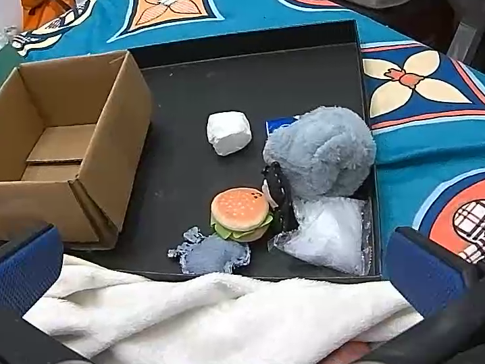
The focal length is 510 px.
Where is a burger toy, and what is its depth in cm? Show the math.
Pixel: (241, 214)
Opposite edges: (210, 215), (271, 215)
Span in the image = 271 - 210 = 61 px
Physical span ≈ 5.1 cm
Depth = focal length · physical span / span in the image = 510 · 5.1 / 61 = 42.6 cm
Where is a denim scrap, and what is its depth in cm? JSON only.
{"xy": [212, 256], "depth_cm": 40.1}
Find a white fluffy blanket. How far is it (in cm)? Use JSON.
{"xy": [229, 317], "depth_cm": 32.6}
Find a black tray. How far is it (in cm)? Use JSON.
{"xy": [182, 148], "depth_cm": 53.7}
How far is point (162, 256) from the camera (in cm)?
43.3
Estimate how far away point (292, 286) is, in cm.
33.8
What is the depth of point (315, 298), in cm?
31.9
